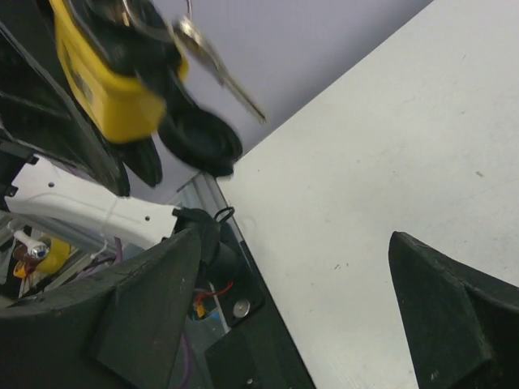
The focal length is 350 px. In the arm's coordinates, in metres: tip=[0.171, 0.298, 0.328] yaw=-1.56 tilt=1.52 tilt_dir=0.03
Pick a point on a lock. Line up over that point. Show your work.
Lock: pixel (101, 77)
Going straight down, the gripper lands at: (293, 236)
Gap right in the picture ≈ -0.014 m
Gap up in the picture ≈ 0.011 m
Picture right, in the arm's axes = (cos(yaw), sin(yaw)) = (cos(-1.56), sin(-1.56)) = (0.011, -1.000)
Picture up, in the arm's axes = (-sin(yaw), cos(yaw)) = (1.000, 0.011)
Move = gap right × picture right + gap up × picture up = -0.014 × (0.011, -1.000) + 0.011 × (1.000, 0.011) = (0.011, 0.014) m
Target = tip + move = (0.171, 0.298) + (0.011, 0.014) = (0.182, 0.312) m
Length of the move = √(0.011² + 0.014²) = 0.018 m
Lined up to begin with (within 0.02 m)? 0.018 < 0.02, so yes
